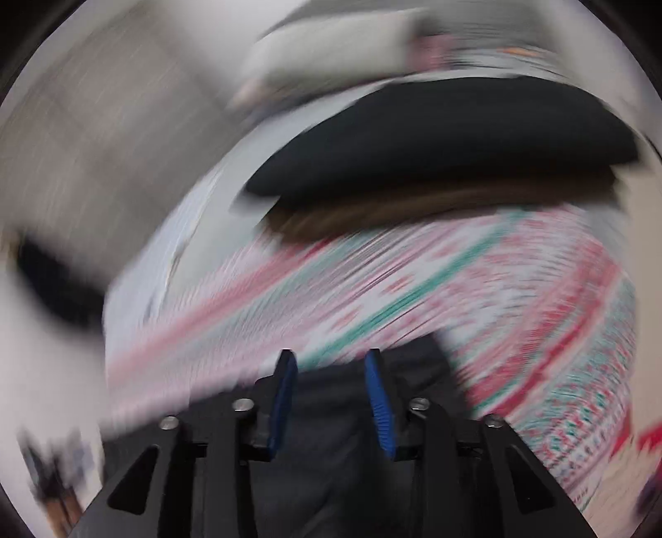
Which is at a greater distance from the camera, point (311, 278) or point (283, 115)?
point (283, 115)
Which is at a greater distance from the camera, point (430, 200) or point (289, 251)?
point (289, 251)
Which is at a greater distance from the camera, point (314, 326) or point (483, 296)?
point (314, 326)
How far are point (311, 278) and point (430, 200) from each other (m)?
0.183 metres
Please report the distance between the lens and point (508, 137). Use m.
0.195 metres
